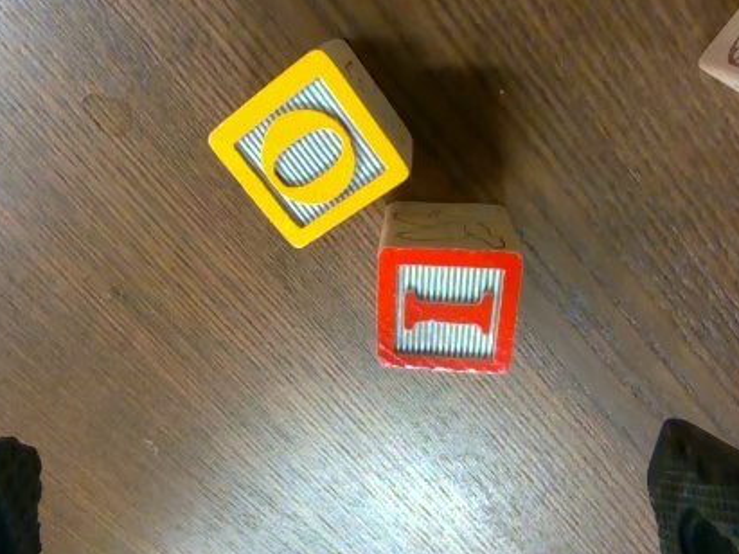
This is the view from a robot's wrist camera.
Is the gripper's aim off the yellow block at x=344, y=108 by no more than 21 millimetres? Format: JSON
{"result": false}
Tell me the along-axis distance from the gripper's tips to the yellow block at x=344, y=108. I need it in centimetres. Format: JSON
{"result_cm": 4.3}
